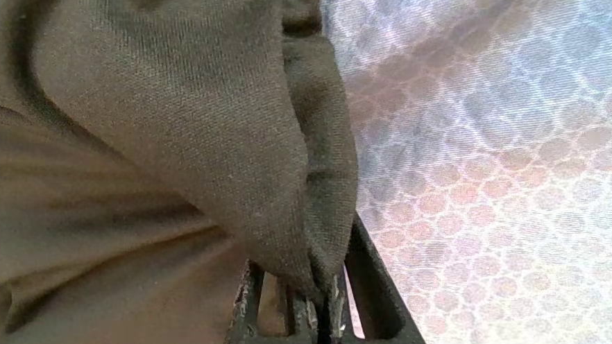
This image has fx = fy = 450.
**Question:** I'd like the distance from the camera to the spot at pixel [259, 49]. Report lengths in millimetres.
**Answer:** Estimated at 93 millimetres.

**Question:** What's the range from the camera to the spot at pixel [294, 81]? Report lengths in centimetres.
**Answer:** 9.5 centimetres from the camera.

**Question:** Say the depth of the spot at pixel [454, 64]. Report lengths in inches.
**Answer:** About 4.0 inches from the camera.

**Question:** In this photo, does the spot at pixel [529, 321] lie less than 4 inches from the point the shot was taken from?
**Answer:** no

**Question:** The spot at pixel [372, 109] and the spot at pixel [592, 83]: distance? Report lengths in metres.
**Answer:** Best guess: 0.044 metres.

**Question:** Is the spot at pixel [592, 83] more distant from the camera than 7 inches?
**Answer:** no

